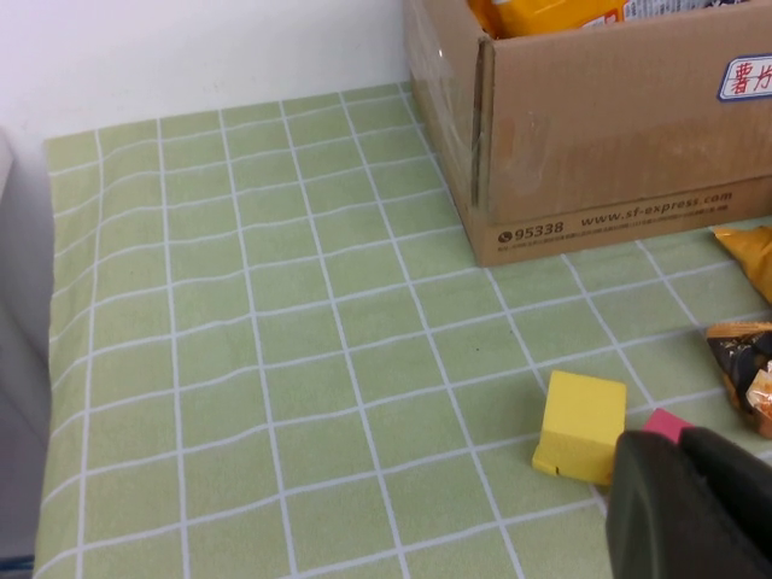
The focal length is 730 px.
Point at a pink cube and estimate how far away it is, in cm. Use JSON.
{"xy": [664, 422], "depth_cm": 34.5}
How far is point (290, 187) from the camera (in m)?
0.548
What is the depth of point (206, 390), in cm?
42.2
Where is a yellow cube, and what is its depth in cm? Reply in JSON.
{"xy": [583, 425], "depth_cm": 34.9}
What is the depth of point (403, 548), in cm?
35.1
